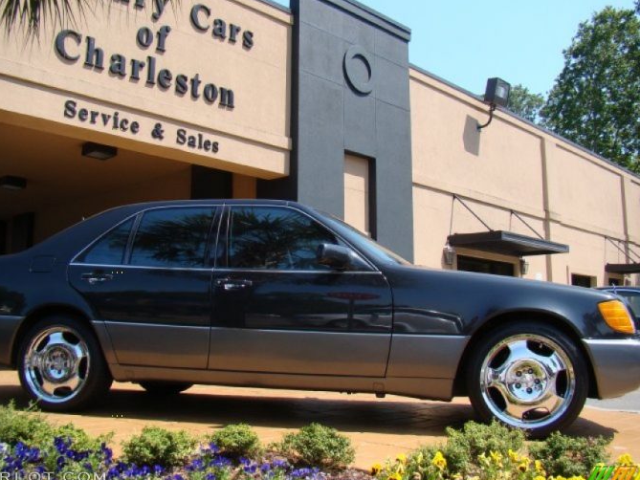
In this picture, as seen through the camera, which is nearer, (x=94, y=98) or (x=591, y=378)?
(x=591, y=378)

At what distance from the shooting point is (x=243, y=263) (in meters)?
5.08

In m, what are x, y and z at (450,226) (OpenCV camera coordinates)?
(2.95, -0.32, 15.96)

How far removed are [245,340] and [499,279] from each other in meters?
1.80

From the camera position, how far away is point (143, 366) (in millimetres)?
5048

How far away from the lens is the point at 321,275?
488cm

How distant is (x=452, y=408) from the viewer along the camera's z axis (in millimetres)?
6068

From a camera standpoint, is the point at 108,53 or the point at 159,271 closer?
the point at 159,271

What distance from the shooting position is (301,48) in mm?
12365

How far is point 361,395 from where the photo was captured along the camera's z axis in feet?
23.0

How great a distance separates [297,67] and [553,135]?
10.7 m

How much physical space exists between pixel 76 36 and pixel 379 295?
675cm

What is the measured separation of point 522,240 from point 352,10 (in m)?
6.44

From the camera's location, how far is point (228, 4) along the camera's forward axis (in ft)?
37.7

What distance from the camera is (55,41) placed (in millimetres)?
9187

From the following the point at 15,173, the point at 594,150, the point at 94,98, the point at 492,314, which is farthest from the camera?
the point at 594,150

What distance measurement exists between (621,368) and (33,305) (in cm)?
418

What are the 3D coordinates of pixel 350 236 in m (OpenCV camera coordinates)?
(0.22, -0.02, 5.10)

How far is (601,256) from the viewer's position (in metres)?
22.5

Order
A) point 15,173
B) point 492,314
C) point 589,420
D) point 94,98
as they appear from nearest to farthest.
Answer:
point 492,314 < point 589,420 < point 94,98 < point 15,173

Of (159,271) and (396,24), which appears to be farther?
(396,24)

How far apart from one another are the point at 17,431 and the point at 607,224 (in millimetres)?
22309

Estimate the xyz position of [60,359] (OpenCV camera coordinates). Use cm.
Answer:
(-193, 88, 517)
